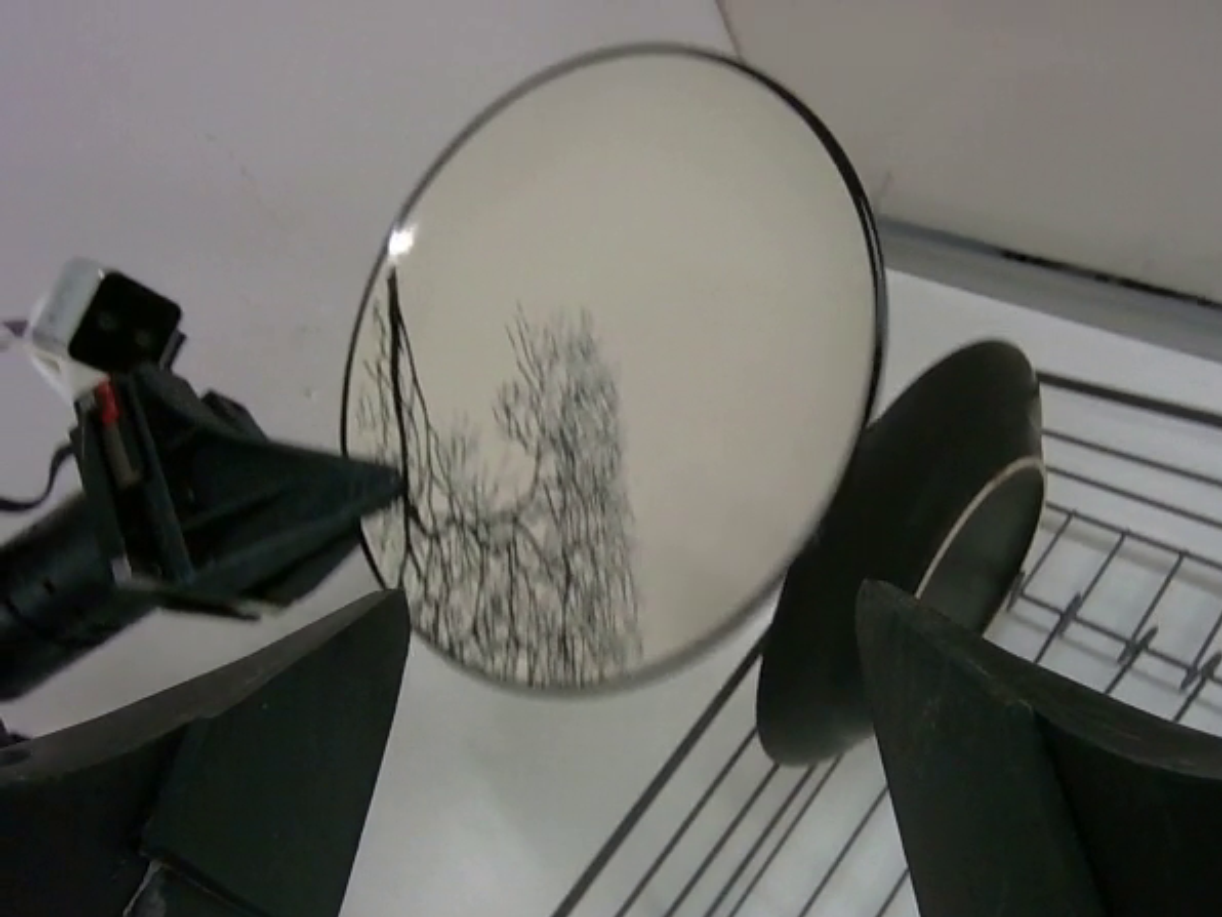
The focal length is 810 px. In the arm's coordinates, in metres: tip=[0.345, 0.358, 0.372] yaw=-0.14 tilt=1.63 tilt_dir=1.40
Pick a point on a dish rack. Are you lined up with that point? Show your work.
Dish rack: pixel (753, 870)
Where the gripper would land, going straight down: below the image
Error right in the image ≈ -0.087 m
Error up in the image ≈ 0.072 m
Image right, in the arm's axes = (cos(yaw), sin(yaw)) = (cos(-0.14), sin(-0.14)) = (0.990, -0.140)
Image up, in the arm's axes = (-sin(yaw), cos(yaw)) = (0.140, 0.990)
Move = error right · image right + error up · image up = -0.087 · (0.990, -0.140) + 0.072 · (0.140, 0.990) = (-0.076, 0.083) m
New position = tip + move = (0.345, 0.358) + (-0.076, 0.083) = (0.269, 0.441) m
Distance to move = √((-0.076)² + 0.083²) = 0.113 m
Lined up (within 0.02 m)? 0.113 ≥ 0.02, so no
